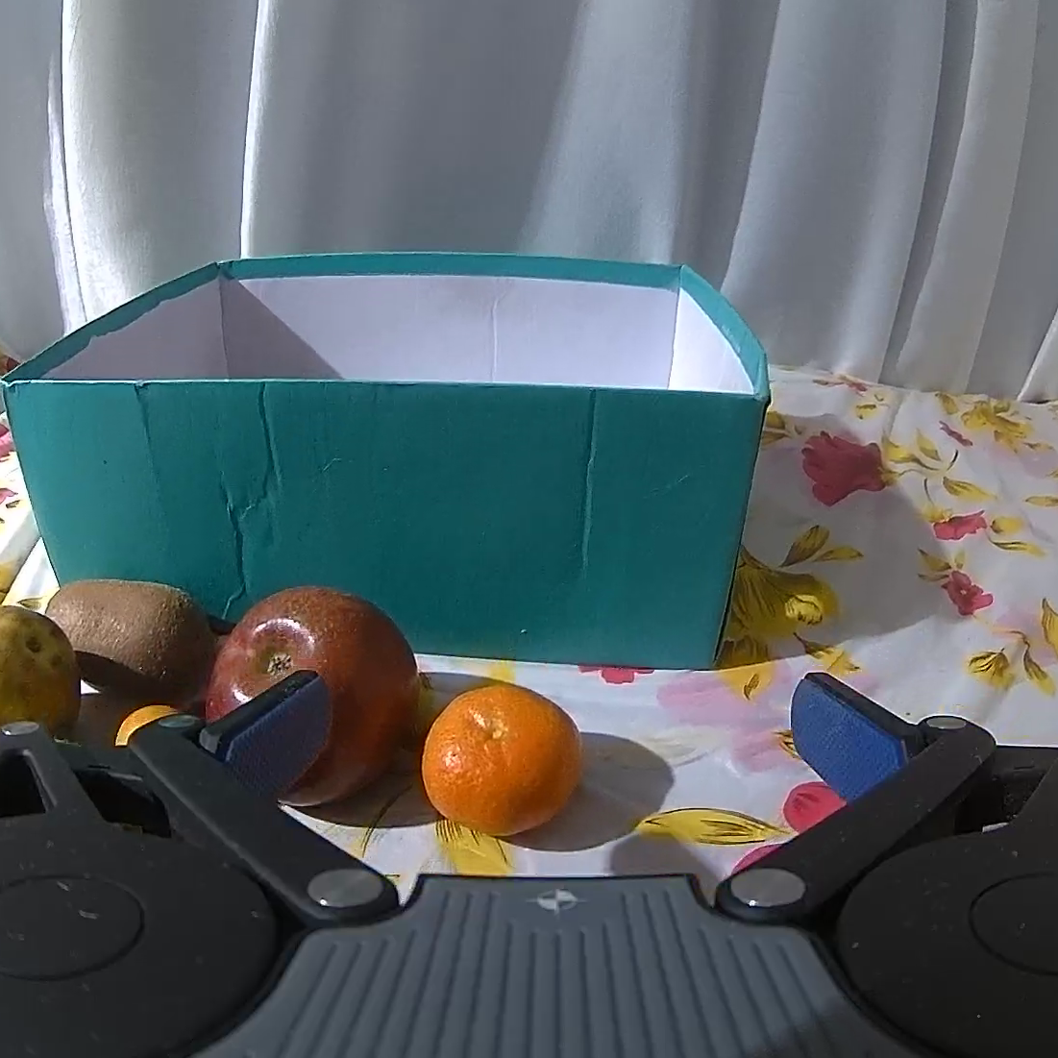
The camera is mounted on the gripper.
Operator: If the robot picked up the apple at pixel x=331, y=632, would it need to carry it left or right to reach the teal box at pixel x=511, y=455?
Robot: Right.
Operator: Is the mandarin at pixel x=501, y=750 less wide than 30 mm? (Y/N)
Robot: N.
Operator: If the robot picked up the mandarin, which horizontal direction would it need to carry it to reach the apple?
Robot: Left.
Operator: To land on the teal box at pixel x=511, y=455, should the mandarin move up or down on screen?
Robot: Up.
Operator: On the screen, to get to the teal box at pixel x=511, y=455, which vertical direction does the apple need to take?
Robot: Up.
